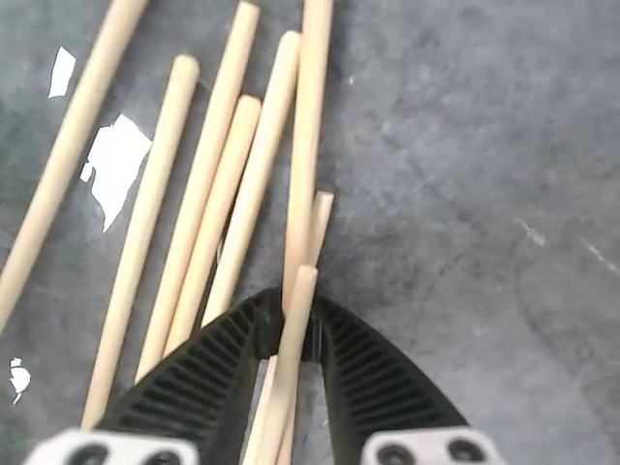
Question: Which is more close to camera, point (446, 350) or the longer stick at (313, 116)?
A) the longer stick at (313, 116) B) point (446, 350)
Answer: A

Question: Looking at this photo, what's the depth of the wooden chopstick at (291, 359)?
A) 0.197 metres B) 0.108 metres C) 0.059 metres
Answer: B

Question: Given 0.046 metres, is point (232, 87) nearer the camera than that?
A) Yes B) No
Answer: B

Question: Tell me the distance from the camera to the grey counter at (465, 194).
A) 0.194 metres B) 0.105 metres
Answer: B

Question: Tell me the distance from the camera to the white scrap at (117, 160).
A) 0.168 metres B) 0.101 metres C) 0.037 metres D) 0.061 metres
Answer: B

